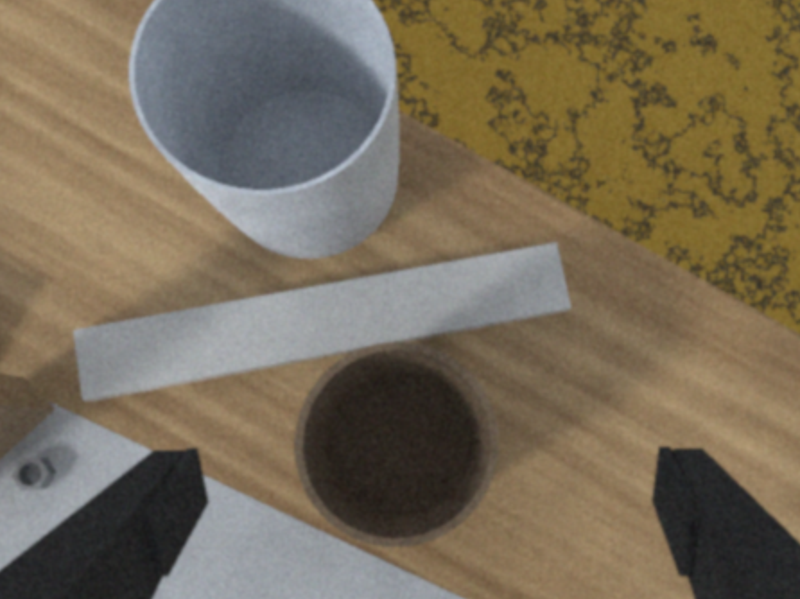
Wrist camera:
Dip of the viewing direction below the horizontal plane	78°
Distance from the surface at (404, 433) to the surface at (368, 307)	4 cm
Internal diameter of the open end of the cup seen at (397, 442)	5 cm
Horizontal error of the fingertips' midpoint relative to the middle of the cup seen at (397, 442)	1 cm
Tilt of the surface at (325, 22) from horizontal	89°
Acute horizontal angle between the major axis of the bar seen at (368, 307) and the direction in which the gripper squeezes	11°
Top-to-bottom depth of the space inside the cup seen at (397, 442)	4 cm
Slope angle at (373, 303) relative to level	0°
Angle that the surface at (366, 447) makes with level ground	0°
